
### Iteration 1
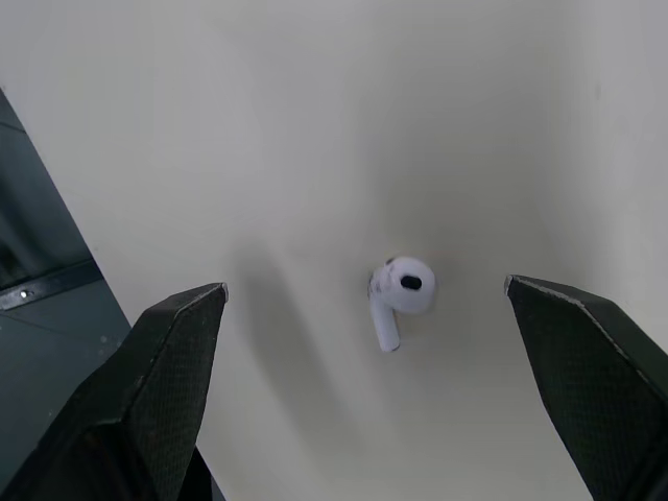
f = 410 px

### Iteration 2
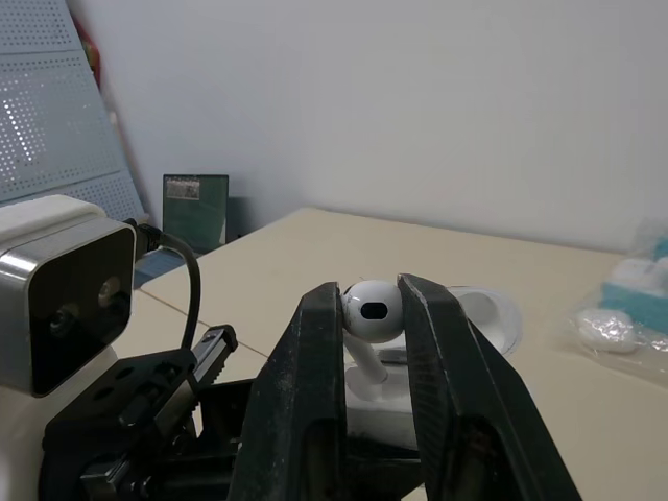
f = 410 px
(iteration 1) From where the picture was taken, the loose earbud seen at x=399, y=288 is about 11.0 cm away.
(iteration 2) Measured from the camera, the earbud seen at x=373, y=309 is 9.2 cm away.
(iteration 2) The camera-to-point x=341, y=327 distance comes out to 7.5 cm.
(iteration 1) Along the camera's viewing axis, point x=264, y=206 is 11.1 cm out.
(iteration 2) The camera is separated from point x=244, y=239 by 78.9 cm.
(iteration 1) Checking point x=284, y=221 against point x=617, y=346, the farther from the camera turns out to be point x=284, y=221.
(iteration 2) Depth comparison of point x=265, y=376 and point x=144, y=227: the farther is point x=144, y=227.
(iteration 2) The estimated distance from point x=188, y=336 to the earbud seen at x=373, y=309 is 14.6 cm.
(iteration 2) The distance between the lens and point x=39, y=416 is 11.2 cm.
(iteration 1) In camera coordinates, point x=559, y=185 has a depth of 10.0 cm.
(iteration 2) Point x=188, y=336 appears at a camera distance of 20.7 cm.
